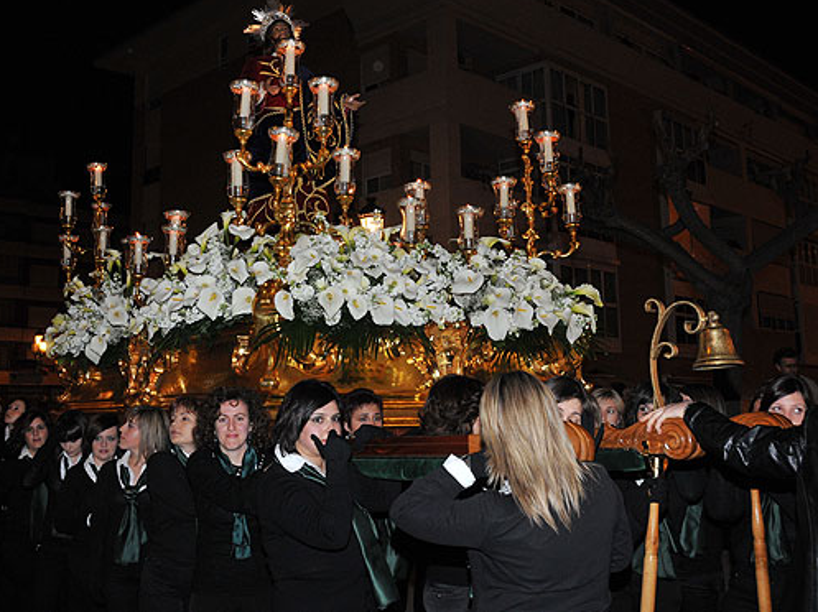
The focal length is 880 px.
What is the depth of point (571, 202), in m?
6.98
